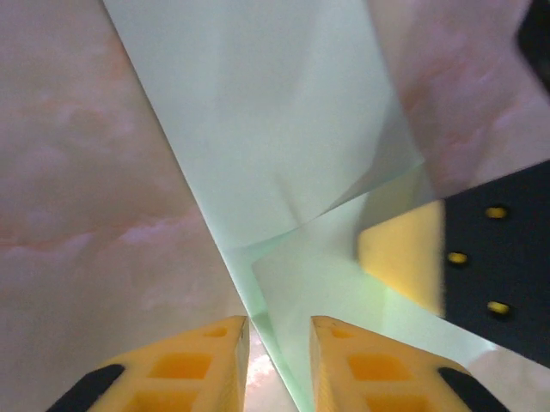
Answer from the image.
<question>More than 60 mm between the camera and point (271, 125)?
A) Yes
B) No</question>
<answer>A)</answer>
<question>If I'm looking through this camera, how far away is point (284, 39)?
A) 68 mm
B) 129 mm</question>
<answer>B)</answer>
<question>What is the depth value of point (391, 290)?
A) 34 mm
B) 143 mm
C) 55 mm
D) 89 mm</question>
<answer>B)</answer>
